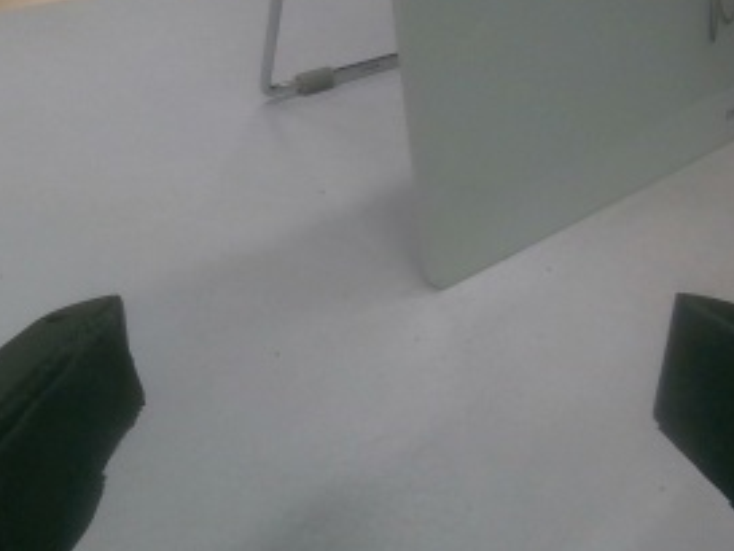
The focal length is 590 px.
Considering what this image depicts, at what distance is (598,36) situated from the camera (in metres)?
0.209

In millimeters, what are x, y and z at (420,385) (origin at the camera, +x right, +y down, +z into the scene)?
(16, 33, 174)

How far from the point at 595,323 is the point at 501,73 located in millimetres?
87

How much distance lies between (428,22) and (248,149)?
0.119m

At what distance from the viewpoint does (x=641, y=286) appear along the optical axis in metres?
0.212

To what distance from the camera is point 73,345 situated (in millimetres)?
76

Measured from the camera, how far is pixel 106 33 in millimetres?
337

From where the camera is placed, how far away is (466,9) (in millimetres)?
172

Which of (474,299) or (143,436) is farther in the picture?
(474,299)

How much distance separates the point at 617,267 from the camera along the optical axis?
21.8 cm

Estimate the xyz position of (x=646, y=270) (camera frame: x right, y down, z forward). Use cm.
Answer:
(10.2, -0.2, 21.9)

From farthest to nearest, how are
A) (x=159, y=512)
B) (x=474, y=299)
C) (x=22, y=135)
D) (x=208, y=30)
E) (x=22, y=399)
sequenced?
1. (x=208, y=30)
2. (x=22, y=135)
3. (x=474, y=299)
4. (x=159, y=512)
5. (x=22, y=399)

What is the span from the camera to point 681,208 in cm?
24.8

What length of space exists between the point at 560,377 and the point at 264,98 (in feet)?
0.659

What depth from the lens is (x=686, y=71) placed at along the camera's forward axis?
0.248 metres

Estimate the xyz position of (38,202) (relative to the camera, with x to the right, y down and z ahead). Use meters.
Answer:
(-0.131, -0.029, 0.225)

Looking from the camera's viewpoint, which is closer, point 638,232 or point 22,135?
point 638,232

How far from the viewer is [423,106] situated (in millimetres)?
173

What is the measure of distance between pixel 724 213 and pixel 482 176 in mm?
120

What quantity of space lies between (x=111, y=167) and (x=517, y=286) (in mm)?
174

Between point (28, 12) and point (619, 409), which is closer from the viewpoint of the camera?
point (619, 409)

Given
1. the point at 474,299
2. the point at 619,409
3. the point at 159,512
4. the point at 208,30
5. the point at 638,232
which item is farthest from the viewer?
the point at 208,30

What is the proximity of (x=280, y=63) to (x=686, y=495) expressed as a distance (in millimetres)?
278
